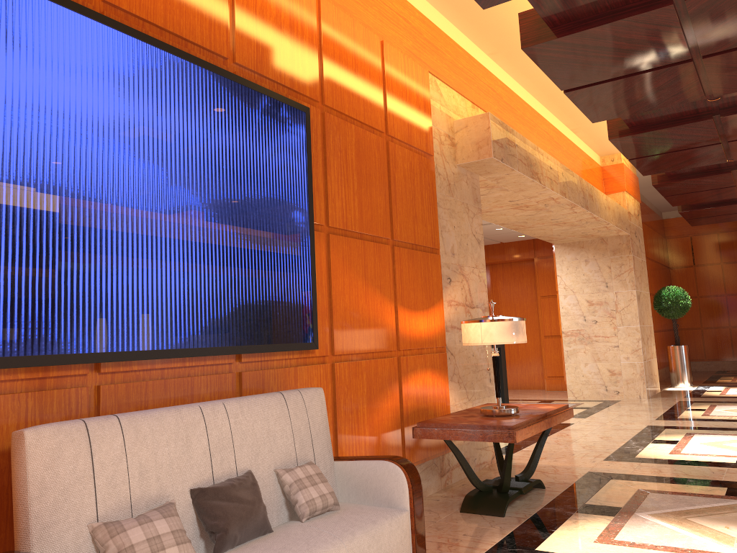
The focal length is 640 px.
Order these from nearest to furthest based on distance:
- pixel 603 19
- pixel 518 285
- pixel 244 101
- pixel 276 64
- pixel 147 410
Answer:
pixel 147 410 → pixel 244 101 → pixel 276 64 → pixel 603 19 → pixel 518 285

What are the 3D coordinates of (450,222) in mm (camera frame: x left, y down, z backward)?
(-722, -248, -5637)

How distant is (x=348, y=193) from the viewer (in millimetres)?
4235

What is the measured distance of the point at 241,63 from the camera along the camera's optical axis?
348 cm

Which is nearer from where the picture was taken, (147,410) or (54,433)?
(54,433)

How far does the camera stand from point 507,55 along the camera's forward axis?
6.97 metres

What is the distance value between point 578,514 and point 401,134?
2.95 m

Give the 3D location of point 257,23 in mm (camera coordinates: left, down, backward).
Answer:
(635, -1298, -3640)

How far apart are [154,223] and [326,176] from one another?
1.46 metres

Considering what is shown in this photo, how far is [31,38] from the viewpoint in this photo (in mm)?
2419

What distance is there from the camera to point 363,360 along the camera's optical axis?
418 centimetres

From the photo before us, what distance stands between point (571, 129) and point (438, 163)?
4.86 meters

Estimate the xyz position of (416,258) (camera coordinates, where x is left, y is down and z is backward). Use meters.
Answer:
(-0.37, 0.06, -4.93)

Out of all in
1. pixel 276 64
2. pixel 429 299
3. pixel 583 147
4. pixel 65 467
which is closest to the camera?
pixel 65 467

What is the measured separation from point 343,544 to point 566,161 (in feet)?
25.0

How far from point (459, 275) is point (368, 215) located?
157cm

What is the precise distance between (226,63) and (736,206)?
36.7 feet

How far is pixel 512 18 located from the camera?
6164 mm

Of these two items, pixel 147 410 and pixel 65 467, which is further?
pixel 147 410

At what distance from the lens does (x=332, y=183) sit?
408 centimetres

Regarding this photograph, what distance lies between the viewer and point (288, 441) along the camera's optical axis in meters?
3.00

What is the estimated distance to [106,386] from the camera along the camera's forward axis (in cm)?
257

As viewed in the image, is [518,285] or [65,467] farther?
[518,285]
